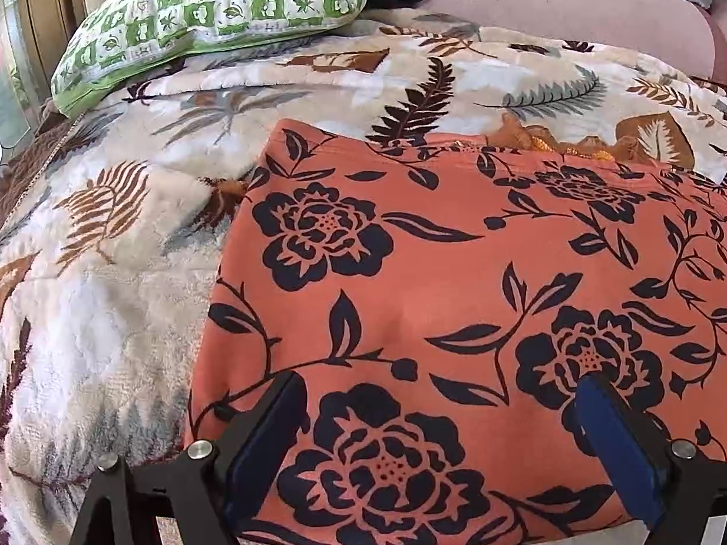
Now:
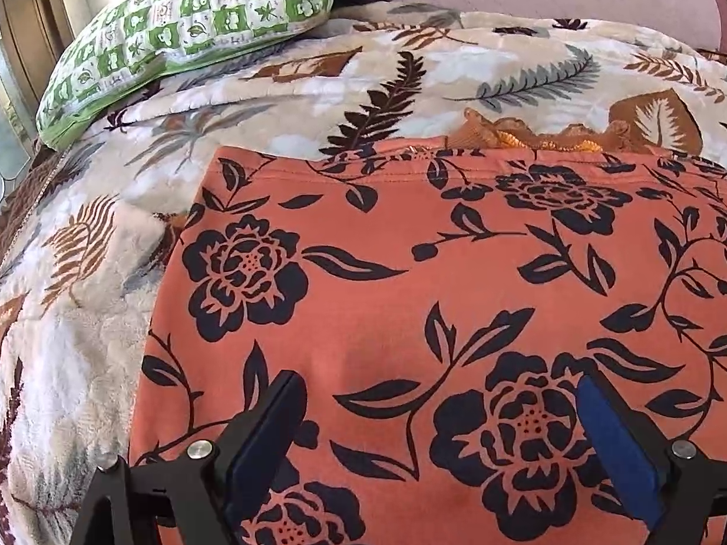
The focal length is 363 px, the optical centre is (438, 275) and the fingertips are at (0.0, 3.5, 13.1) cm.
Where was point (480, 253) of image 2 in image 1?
[539, 228]
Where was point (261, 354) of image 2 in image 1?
[349, 302]
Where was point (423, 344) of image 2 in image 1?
[501, 296]
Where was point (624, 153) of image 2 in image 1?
[633, 164]
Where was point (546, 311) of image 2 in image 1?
[591, 276]
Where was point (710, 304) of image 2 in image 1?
[709, 284]
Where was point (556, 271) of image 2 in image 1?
[596, 246]
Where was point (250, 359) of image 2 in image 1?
[337, 307]
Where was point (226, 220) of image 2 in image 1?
[293, 186]
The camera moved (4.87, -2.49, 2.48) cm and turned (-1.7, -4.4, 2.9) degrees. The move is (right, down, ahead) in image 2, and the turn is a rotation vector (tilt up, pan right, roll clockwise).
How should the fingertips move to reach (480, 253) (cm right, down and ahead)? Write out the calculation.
In image 1: (539, 228)
Lens distortion: small
With the camera's turn undone = (539, 228) rotated by (1.7, 4.4, -2.9) degrees = (567, 210)
Disparity in x = 567 - 480 = 87 px
Pixels from centre = 567 - 438 = 129 px
Depth = (focal length * move right - pixels from centre * move ahead) / disparity = (363 * 4.87 - 129 * 2.48) / 87 = (1767.81 - 319.92) / 87 = 1447.89 / 87 = 16.6 cm
Right of the camera = (x - centre x) * depth / focal length = (480 - 438) * 16.6 / 363 = 1.9 cm
Down from the camera = (y - centre y) * depth / focal length = (253 - 275) * 16.6 / 363 = -1.0 cm
Offset = (right, down, depth) - fingertips = (1.9, -1.0, 16.6) - (0.0, 3.5, 13.1) = (1.9, -4.5, 3.5) cm
Is that point where the fingertips would close? no
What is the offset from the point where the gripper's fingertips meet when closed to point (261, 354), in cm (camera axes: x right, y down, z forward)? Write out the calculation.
In image 1: (349, 302)
Lens distortion: too large to triangulate
Estimated depth ~ 13.9 cm
Right of the camera ~ -7.5 cm
Down from the camera ~ 3.3 cm
Offset = (right, down, depth) - fingertips = (-7.5, 3.3, 13.9) - (0.0, 3.5, 13.1) = (-7.5, -0.2, 0.8) cm
Is that point where the fingertips would close? no
